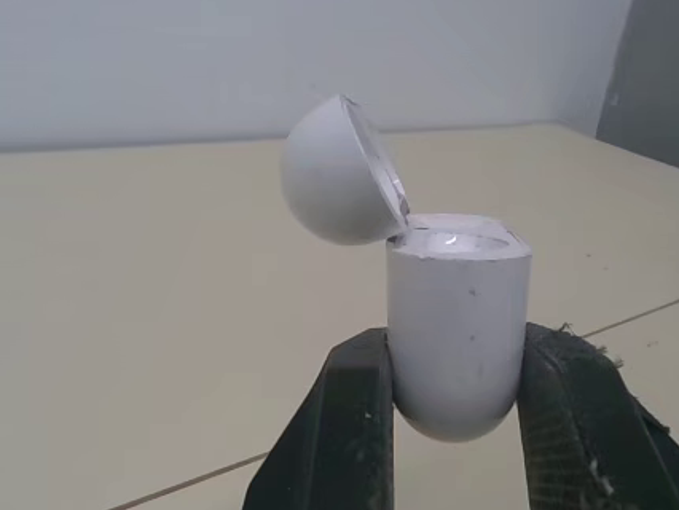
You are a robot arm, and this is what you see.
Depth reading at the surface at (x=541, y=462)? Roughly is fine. 72 millimetres.
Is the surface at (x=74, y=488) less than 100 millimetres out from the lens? No.
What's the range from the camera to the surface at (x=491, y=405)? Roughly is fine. 81 millimetres.
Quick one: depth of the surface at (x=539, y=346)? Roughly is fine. 79 millimetres.
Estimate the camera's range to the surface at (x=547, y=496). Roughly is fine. 70 millimetres.
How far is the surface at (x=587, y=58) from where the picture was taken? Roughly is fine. 828 millimetres.
